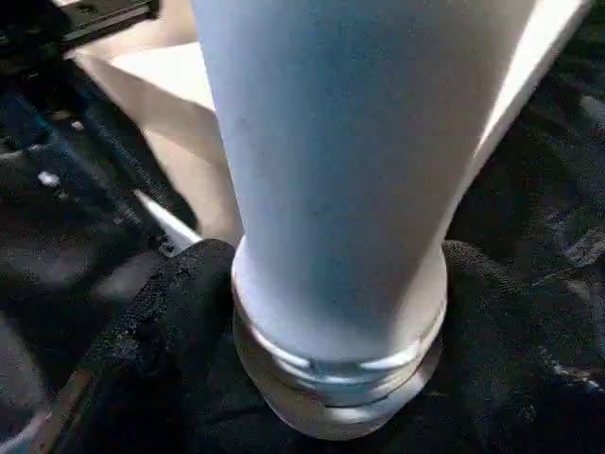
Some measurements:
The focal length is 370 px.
(1) Could you estimate how far the threaded collar seen at <340, 379> is from the camera? Answer in cm. Return JSON.
Solution: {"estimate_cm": 8.2}
(2) Distance of the threaded collar seen at <340, 379> relative to the spot at <577, 231>? Answer in cm. Return JSON.
Solution: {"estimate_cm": 16.6}
(3) What's the distance between the spot at <330, 340> and the spot at <266, 365>? Answer in cm. Return JSON.
Solution: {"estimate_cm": 1.9}
(4) How far into the scene is the spot at <104, 356>, counting from the camera? Answer in cm. Return JSON.
Solution: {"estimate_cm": 6.3}
